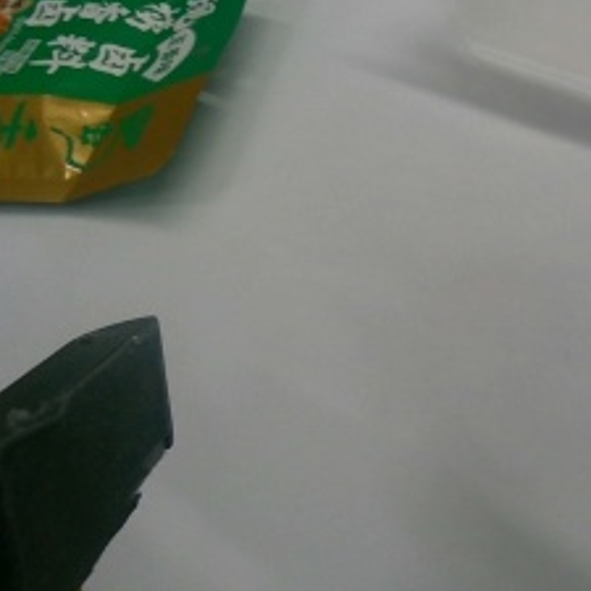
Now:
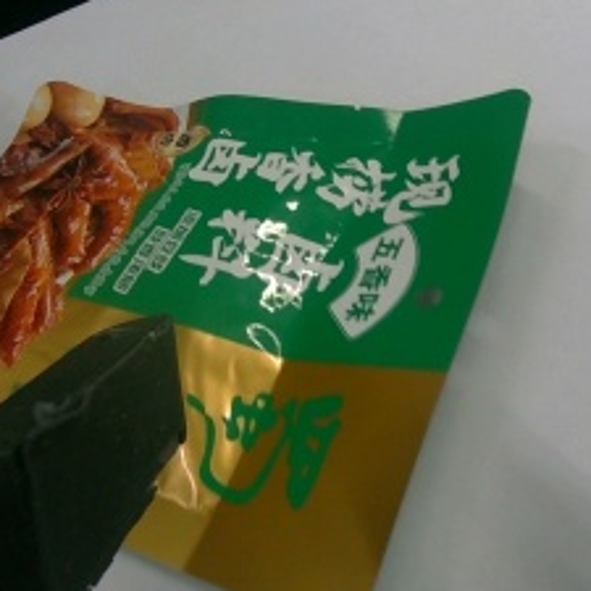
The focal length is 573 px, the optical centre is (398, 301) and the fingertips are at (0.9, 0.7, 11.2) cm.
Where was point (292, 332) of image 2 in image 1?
[118, 91]
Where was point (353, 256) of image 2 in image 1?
[155, 50]
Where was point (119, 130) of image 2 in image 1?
out of view
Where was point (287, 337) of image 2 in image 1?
[115, 94]
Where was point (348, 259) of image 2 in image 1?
[152, 52]
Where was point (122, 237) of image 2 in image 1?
out of view
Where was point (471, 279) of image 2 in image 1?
[223, 37]
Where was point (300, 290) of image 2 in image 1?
[122, 72]
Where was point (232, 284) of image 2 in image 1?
[71, 72]
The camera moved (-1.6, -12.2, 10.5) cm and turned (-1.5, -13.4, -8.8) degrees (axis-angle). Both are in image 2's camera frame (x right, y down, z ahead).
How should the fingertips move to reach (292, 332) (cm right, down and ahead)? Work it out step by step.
In image 1: (118, 91)
Lens distortion: small
Without the rotation = (118, 91) rotated by (1.5, 13.4, 8.8) degrees = (300, 62)
Shift in y = 62 − 332 = -270 px
Pixels from centre = 62 − 301 = -239 px
Depth = (focal length × move down − pixels from centre × move ahead) / shift = (573 × (-12.2) − (-239) × 10.5) / (-270) = (-6990.6 − (-2509.5)) / (-270) = -4481.1 / (-270) = 16.6 cm
Right of the camera = (x − centre x) × depth / focal length = (292 − 398) × 16.6 / 573 = -3.1 cm
Down from the camera = (y − centre y) × depth / focal length = (332 − 301) × 16.6 / 573 = 0.9 cm
From the fingertips = (right, down, depth) − fingertips = (-3.1, 0.9, 16.6) − (0.9, 0.7, 11.2) = (-4.0, 0.2, 5.4) cm
Between the fingers? no
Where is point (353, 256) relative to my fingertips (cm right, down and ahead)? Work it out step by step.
In image 1: (155, 50)
Lens distortion: small
Without the rotation = (155, 50) rotated by (1.5, 13.4, 8.8) degrees = (338, 25)
Shift in y = 25 − 256 = -231 px
Pixels from centre = 25 − 301 = -276 px
Depth = (focal length × move down − pixels from centre × move ahead) / shift = (573 × (-12.2) − (-276) × 10.5) / (-231) = (-6990.6 − (-2898)) / (-231) = -4092.6 / (-231) = 17.7 cm
Right of the camera = (x − centre x) × depth / focal length = (353 − 398) × 17.7 / 573 = -1.4 cm
Down from the camera = (y − centre y) × depth / focal length = (256 − 301) × 17.7 / 573 = -1.4 cm
From the fingertips = (right, down, depth) − fingertips = (-1.4, -1.4, 17.7) − (0.9, 0.7, 11.2) = (-2.3, -2.1, 6.5) cm
Between the fingers? no
